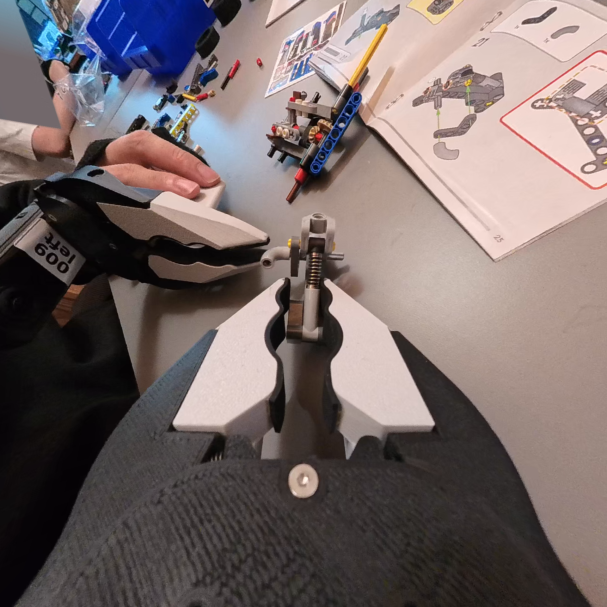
Could you estimate how far the grey table at <427, 328> is from the camera? Maybe 12.4 cm.
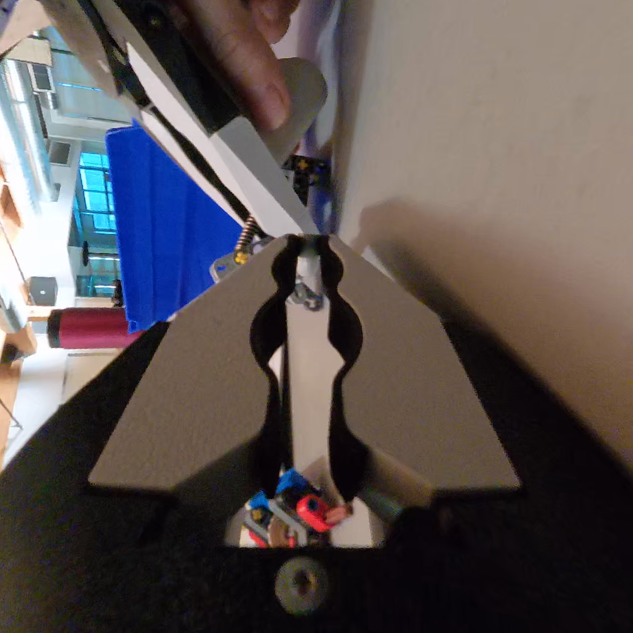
Could you estimate how far the bright blue plastic bin at <158, 228> is from the camera? Maybe 34.3 cm.
